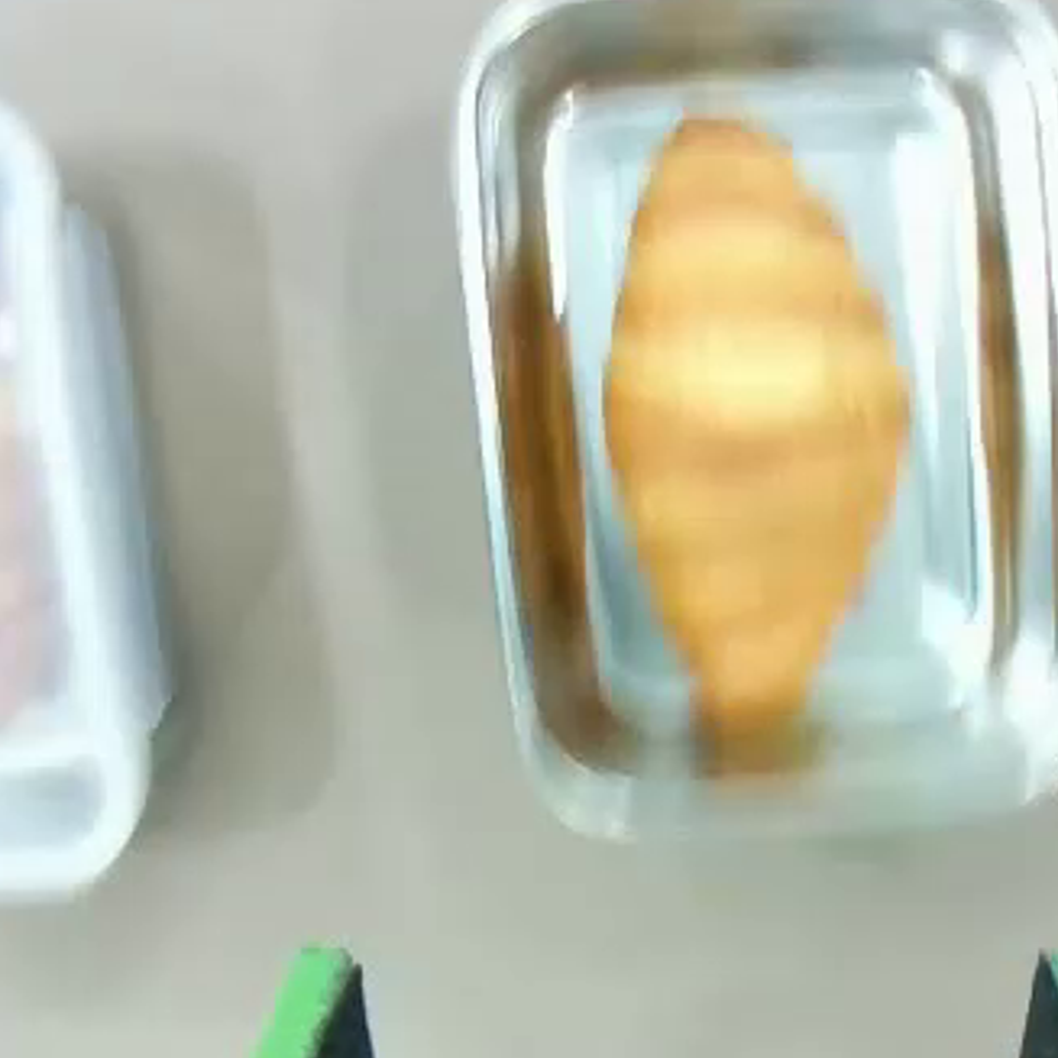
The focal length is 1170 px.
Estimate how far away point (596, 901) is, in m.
0.32
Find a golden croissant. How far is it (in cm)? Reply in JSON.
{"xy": [758, 412], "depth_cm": 23.6}
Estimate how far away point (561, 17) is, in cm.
21.5
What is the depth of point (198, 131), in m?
0.27
